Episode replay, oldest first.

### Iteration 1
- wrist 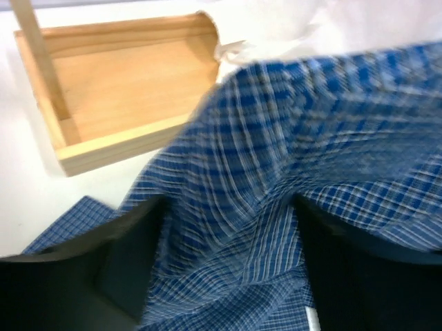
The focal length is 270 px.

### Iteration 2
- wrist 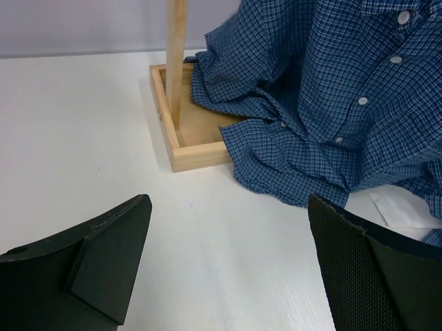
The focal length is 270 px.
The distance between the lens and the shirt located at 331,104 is 42 centimetres.
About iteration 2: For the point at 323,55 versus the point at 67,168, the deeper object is the point at 67,168.
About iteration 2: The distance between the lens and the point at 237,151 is 47 centimetres.
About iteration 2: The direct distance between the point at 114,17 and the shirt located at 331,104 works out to 51 centimetres.
